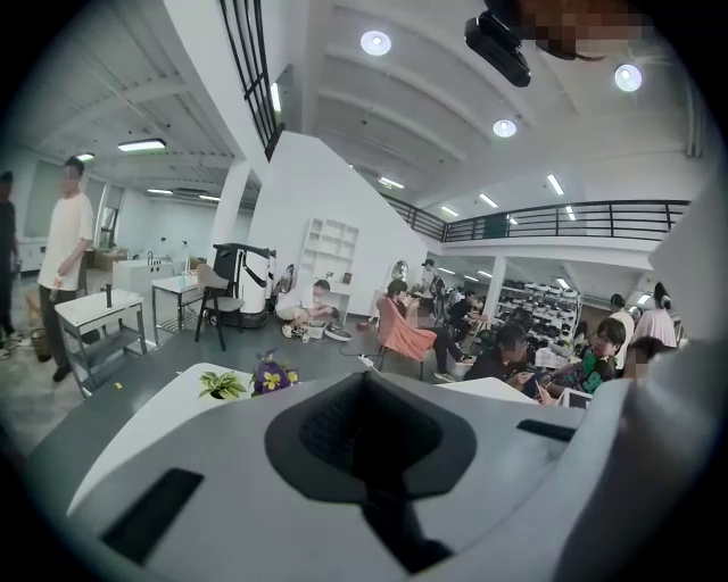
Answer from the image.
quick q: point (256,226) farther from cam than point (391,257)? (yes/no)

No

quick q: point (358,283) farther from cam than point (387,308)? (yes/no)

Yes

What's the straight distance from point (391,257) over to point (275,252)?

Just about 2.44 metres.

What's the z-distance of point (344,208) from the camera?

Depth: 3.37 metres.

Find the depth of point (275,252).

2.94 metres or so.

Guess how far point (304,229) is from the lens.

3.20 metres or so.

